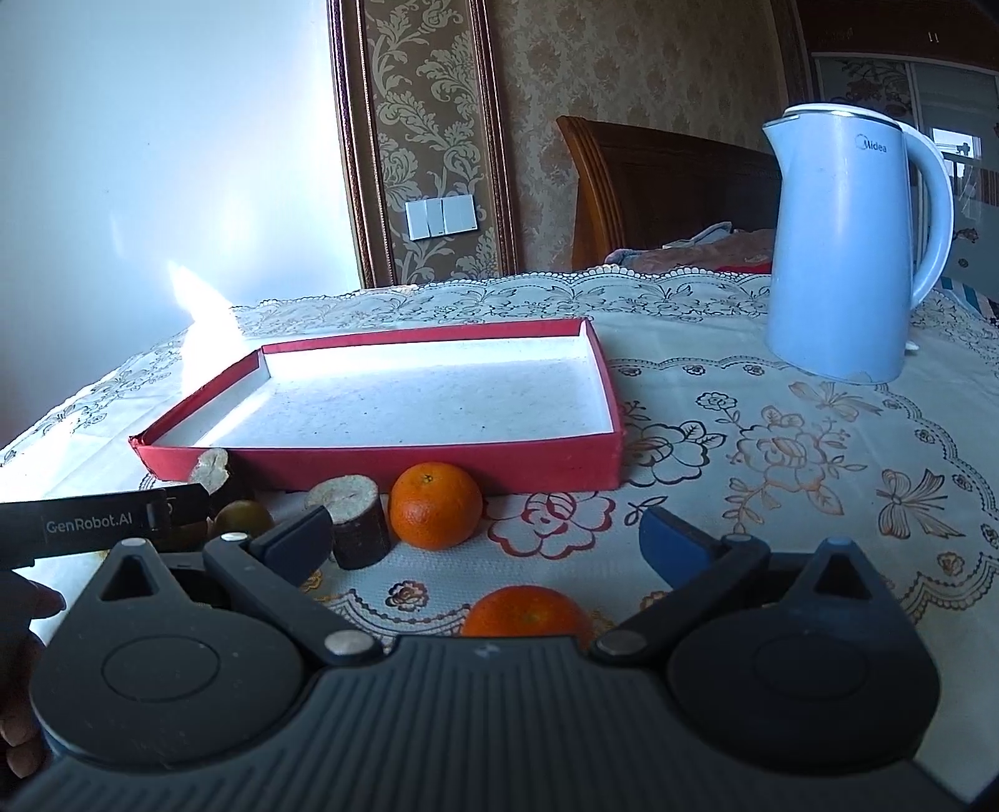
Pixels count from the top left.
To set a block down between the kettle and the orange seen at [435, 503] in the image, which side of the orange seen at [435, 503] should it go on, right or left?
Right
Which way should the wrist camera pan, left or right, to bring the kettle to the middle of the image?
Right
